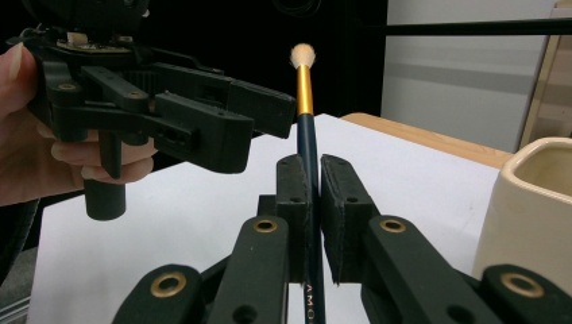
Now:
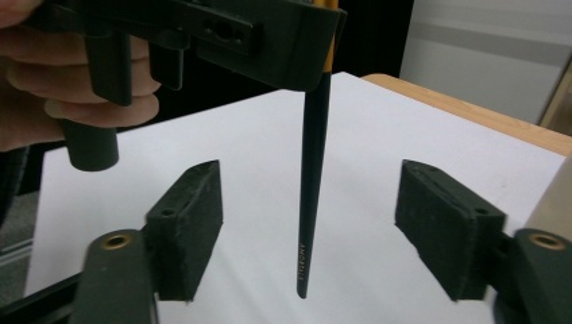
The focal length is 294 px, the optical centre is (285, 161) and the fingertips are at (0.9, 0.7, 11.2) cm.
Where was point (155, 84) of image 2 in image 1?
[153, 150]
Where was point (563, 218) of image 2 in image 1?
[501, 231]
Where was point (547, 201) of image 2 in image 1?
[489, 216]
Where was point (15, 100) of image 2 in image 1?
[31, 160]
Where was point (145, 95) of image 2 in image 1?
[143, 158]
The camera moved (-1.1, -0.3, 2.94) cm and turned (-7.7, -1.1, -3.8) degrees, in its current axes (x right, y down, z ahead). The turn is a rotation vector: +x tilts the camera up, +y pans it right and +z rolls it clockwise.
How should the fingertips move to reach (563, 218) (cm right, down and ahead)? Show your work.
In image 1: (501, 231)
Lens distortion: small
Corrected for the turn = (501, 231) rotated by (7.7, 1.1, 3.8) degrees = (500, 205)
Parallax in x = 500 − 563 = -63 px
Pixels from centre = 500 − 285 = 215 px
Depth = (focal length × move right − pixels from centre × move ahead) ÷ parallax = (294 × (-1.1) − 215 × 2.94) ÷ (-63) = (-323.4 − 632.1) ÷ (-63) = -955.5 ÷ (-63) = 15.2 cm
Right of the camera = (x − centre x) × depth ÷ focal length = (563 − 285) × 15.2 ÷ 294 = 14.4 cm
Down from the camera = (y − centre y) × depth ÷ focal length = (218 − 161) × 15.2 ÷ 294 = 2.9 cm
Offset = (right, down, depth) − fingertips = (14.4, 2.9, 15.2) − (0.9, 0.7, 11.2) = (13.5, 2.2, 4.0) cm
Between the fingers? no
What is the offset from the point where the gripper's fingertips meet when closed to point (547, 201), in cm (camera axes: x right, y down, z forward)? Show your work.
In image 1: (489, 216)
Lens distortion: small
Corrected for the turn = (489, 216) rotated by (7.7, 1.1, 3.8) degrees = (491, 190)
Parallax in x = 491 − 547 = -56 px
Pixels from centre = 491 − 285 = 206 px
Depth = (focal length × move right − pixels from centre × move ahead) ÷ parallax = (294 × (-1.1) − 206 × 2.94) ÷ (-56) = (-323.4 − 605.64) ÷ (-56) = -929.04 ÷ (-56) = 16.6 cm
Right of the camera = (x − centre x) × depth ÷ focal length = (547 − 285) × 16.6 ÷ 294 = 14.8 cm
Down from the camera = (y − centre y) × depth ÷ focal length = (201 − 161) × 16.6 ÷ 294 = 2.3 cm
Offset = (right, down, depth) − fingertips = (14.8, 2.3, 16.6) − (0.9, 0.7, 11.2) = (13.9, 1.6, 5.4) cm
Between the fingers? no
